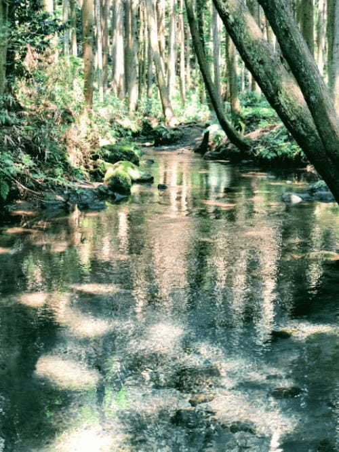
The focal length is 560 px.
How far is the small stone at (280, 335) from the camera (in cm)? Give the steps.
Endpoints: (270, 334), (291, 334)
Physical span ~ 20.2 cm
Apparent span = 291 - 270 = 21 px
Depth = focal length * physical span / apparent span = 560 * 20.2 / 21 = 538.7 cm
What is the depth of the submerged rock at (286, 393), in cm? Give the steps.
Endpoints: (271, 394), (301, 391)
Physical span ~ 23.2 cm
Apparent span = sqrt((301 - 271)**2 + (394 - 391)**2) = 30 px
Depth = focal length * physical span / apparent span = 560 * 23.2 / 30 = 433.1 cm
